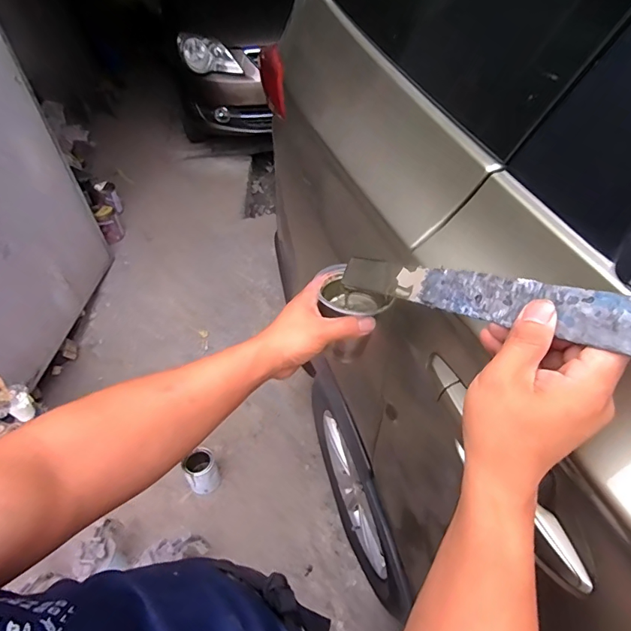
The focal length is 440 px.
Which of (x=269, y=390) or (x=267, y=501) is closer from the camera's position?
(x=267, y=501)

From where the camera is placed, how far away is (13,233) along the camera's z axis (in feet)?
5.157

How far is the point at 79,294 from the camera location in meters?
1.878

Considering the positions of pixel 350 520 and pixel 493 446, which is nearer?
pixel 493 446

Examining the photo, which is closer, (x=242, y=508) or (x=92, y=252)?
(x=242, y=508)

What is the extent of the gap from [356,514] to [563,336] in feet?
3.709

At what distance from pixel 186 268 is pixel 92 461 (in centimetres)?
199.6

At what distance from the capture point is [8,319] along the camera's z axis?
1530mm

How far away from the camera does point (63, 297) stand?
1.787m

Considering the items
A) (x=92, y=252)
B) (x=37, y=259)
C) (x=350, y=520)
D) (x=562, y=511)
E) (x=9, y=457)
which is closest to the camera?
(x=9, y=457)

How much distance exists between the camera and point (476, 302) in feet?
1.056

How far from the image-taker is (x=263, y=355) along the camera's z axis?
43.7 cm

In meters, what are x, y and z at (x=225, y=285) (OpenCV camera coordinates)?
(-0.426, -0.142, 2.109)

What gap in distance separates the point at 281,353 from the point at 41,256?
1598mm

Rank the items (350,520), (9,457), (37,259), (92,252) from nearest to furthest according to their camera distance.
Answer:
1. (9,457)
2. (350,520)
3. (37,259)
4. (92,252)

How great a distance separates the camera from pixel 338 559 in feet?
4.217

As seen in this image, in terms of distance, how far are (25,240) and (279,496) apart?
1.280 metres

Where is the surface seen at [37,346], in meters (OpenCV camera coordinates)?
(-1.046, 0.120, 1.682)

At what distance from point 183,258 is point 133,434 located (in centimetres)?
205.0

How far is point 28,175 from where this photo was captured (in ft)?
5.299

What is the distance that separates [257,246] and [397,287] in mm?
1952

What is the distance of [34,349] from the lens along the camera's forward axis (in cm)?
166.2

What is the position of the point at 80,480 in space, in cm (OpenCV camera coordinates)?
(-17.1, 12.0, 32.0)
